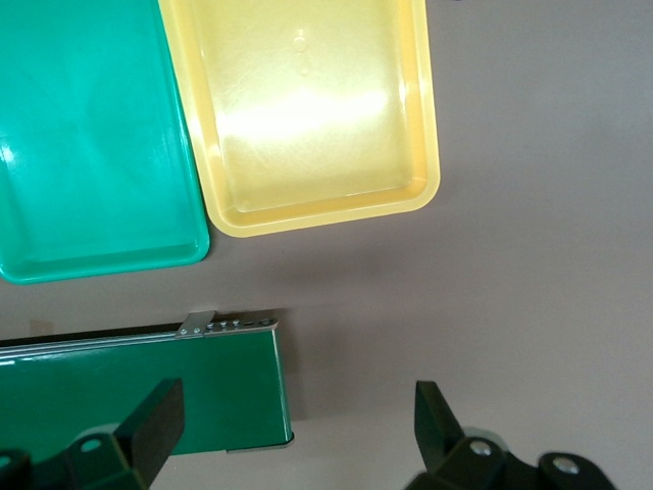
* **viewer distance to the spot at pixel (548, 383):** 54 cm.
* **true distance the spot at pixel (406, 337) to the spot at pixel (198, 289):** 27 cm.
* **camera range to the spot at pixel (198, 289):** 49 cm.
